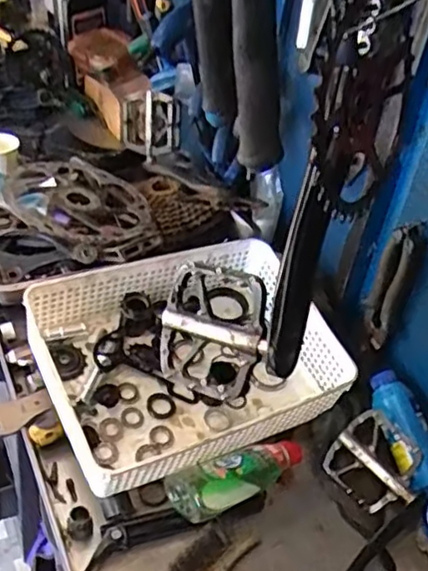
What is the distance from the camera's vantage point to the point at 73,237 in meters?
0.84

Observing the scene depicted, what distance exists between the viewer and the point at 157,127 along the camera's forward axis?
1.04 metres

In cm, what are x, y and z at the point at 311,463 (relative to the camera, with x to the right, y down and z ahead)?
(11.4, 20.9, 74.4)

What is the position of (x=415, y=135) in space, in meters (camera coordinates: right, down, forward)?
(0.202, -0.147, 0.687)

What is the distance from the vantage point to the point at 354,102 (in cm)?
41.8

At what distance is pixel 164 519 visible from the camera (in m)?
0.67

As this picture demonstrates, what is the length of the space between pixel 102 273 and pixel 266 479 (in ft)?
0.99

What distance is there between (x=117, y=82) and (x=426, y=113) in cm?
75.0

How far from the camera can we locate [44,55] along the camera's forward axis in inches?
50.47

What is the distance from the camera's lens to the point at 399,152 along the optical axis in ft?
2.34

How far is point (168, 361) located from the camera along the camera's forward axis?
0.54 metres

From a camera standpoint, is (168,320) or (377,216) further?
(377,216)

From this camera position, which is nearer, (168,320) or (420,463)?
(168,320)

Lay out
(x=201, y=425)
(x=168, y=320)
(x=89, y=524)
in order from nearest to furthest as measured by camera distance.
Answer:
(x=168, y=320) < (x=89, y=524) < (x=201, y=425)

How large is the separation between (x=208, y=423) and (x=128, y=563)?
7.32 inches

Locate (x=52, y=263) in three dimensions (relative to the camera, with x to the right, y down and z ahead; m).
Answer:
(-0.202, -0.024, 0.823)

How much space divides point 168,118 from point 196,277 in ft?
1.82

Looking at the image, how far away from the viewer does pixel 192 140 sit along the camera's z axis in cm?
104.9

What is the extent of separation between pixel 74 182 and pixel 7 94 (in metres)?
0.42

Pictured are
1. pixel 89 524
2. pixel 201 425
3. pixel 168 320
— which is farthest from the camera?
pixel 201 425

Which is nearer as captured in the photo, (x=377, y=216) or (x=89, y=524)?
(x=89, y=524)

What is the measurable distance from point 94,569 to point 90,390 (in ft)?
0.65

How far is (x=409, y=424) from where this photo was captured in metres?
0.72
